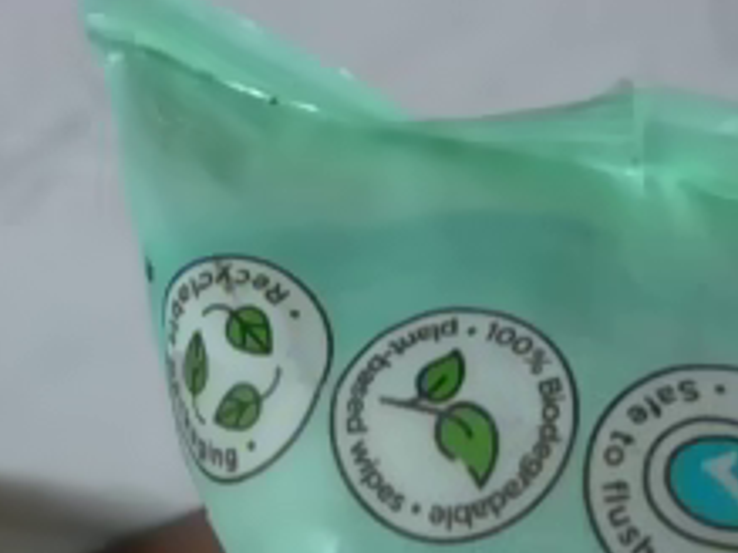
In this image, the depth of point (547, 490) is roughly 0.069 metres.
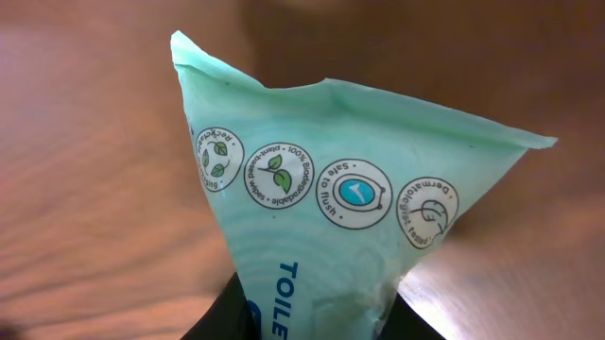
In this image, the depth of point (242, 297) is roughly 0.069 metres.
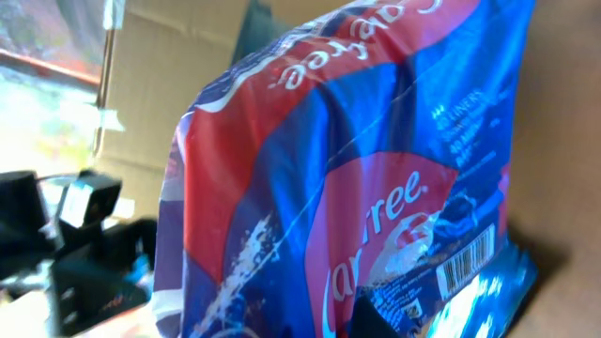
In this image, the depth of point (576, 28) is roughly 0.256 metres.
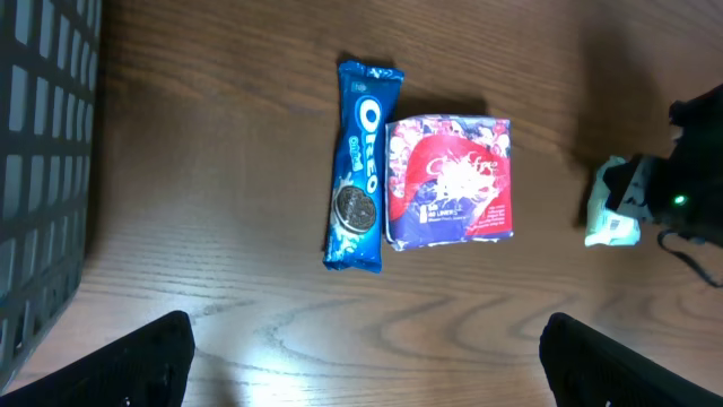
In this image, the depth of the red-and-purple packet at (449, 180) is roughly 0.337 metres.
